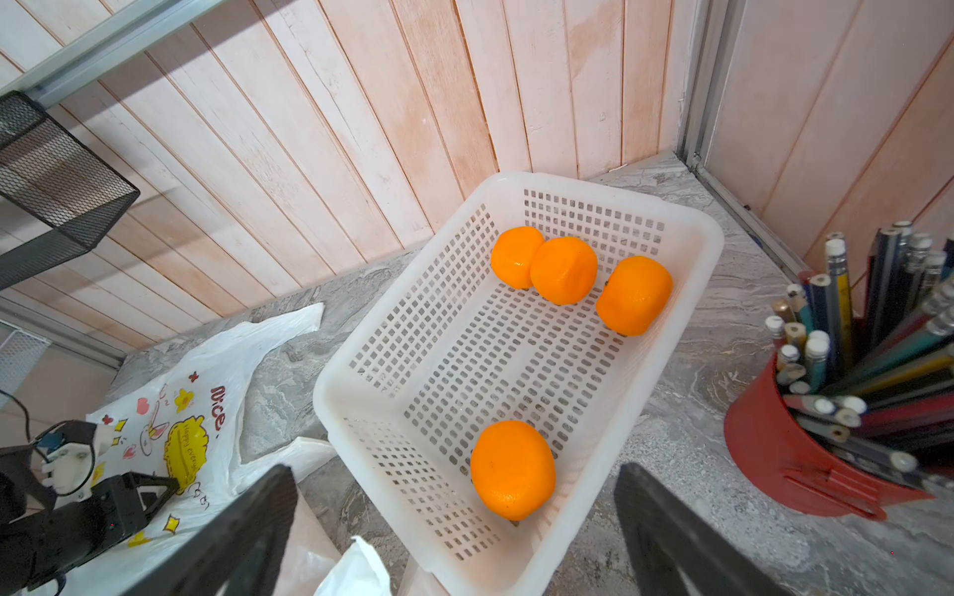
(1) fingers to the white basket at (712,242) how far
(Unit: millimetres)
Solution: 296mm.
(2) Is the gripper going to be short of the red pencil cup at (800,449) even after moving 36mm in the direction it points? (yes/no)
Solution: Yes.
(3) Where is the red pencil cup at (800,449) left-right relative to the gripper fingers, and how far, in millimetres?
Solution: Right: 201mm.
